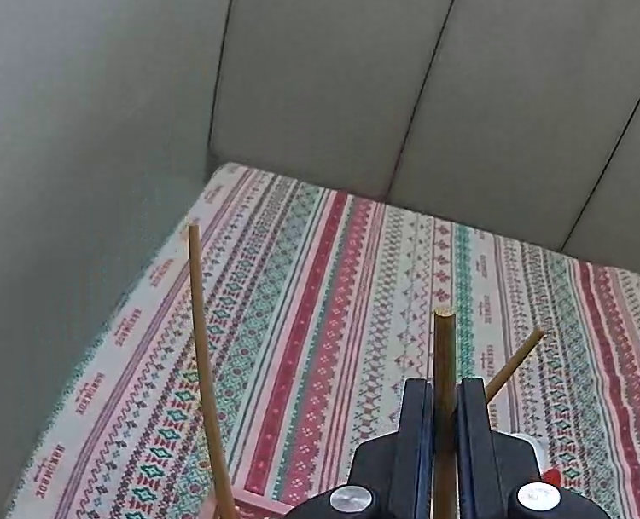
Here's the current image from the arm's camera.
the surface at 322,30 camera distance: 91 cm.
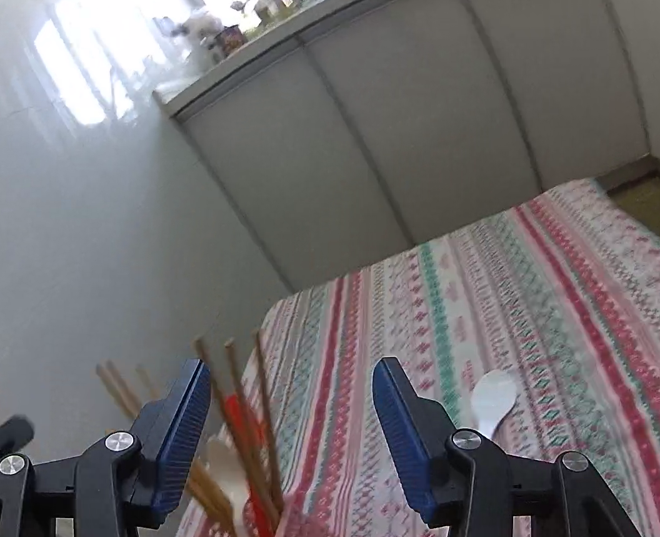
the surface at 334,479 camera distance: 34 cm.
